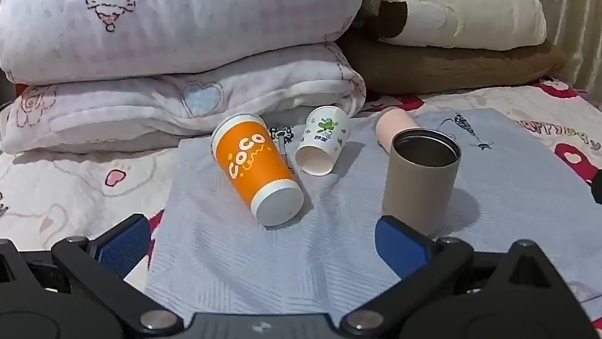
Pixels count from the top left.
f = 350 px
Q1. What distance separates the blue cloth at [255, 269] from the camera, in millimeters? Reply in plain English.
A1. The camera sees the blue cloth at [255, 269] at a depth of 337 millimeters.

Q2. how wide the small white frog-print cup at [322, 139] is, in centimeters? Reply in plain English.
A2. The breadth of the small white frog-print cup at [322, 139] is about 5.5 centimeters.

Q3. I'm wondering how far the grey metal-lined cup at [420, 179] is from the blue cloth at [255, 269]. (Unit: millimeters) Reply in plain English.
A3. Measured in 3D, the distance from the blue cloth at [255, 269] to the grey metal-lined cup at [420, 179] is 183 millimeters.

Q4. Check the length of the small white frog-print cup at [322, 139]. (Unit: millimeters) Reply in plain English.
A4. At its longest, the small white frog-print cup at [322, 139] measures roughly 100 millimeters.

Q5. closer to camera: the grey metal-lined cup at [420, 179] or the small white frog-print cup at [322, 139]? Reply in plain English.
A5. Comparing the grey metal-lined cup at [420, 179] with the small white frog-print cup at [322, 139], the nearer to the camera is the grey metal-lined cup.

